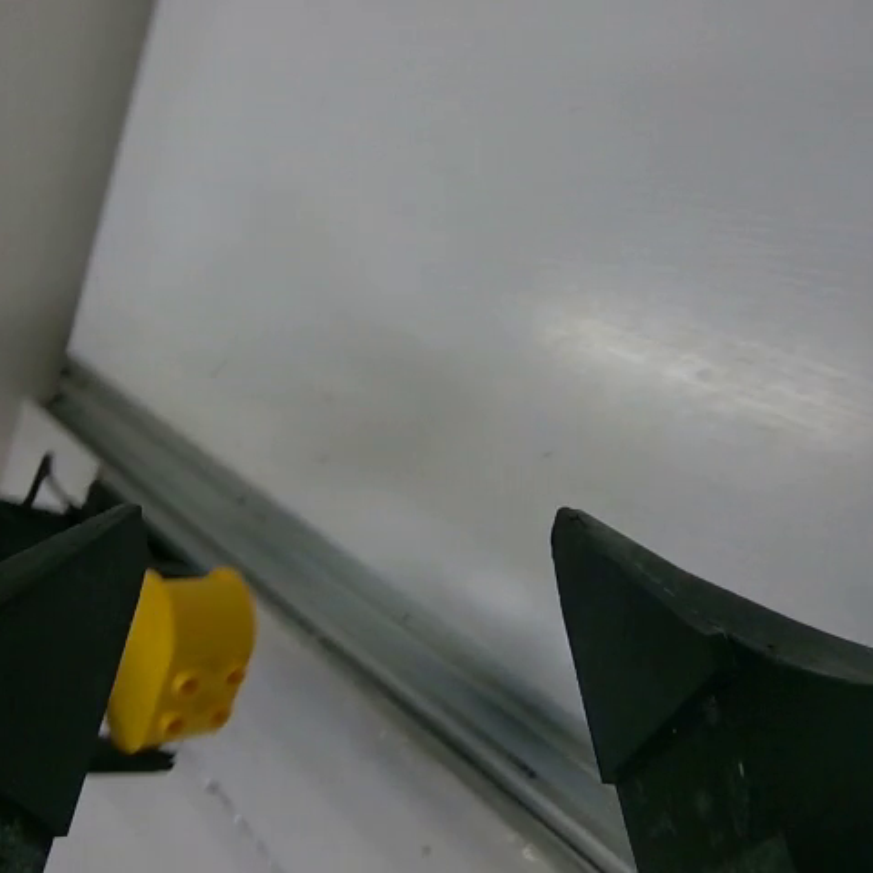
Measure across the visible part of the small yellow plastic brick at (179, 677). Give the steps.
Actual size ~ 5.5 cm
Opposite edges: (161, 743), (210, 573)
Size in the image = sqrt((210 - 161)**2 + (743 - 573)**2) = 177 px
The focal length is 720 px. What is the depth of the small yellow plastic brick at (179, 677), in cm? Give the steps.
Distance from the camera = focal length * actual size / size in the image = 720 * 5.5 / 177 = 22.4 cm
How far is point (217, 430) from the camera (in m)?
0.553
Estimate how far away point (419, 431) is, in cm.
41.8
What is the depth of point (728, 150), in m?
0.314
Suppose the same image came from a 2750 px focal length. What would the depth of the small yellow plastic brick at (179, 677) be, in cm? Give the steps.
Distance from the camera = focal length * actual size / size in the image = 2750 * 5.5 / 177 = 85.5 cm
